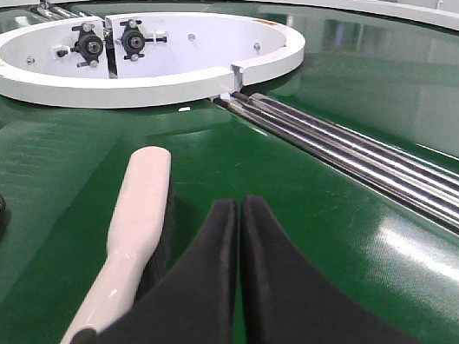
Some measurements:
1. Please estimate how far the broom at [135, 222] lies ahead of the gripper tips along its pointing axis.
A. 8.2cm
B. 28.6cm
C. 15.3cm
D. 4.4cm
C. 15.3cm
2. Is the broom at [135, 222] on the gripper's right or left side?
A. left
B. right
A. left
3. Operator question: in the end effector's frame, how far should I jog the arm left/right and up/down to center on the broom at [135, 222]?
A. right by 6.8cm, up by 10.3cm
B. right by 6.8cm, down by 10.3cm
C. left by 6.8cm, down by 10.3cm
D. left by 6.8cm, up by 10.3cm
C. left by 6.8cm, down by 10.3cm
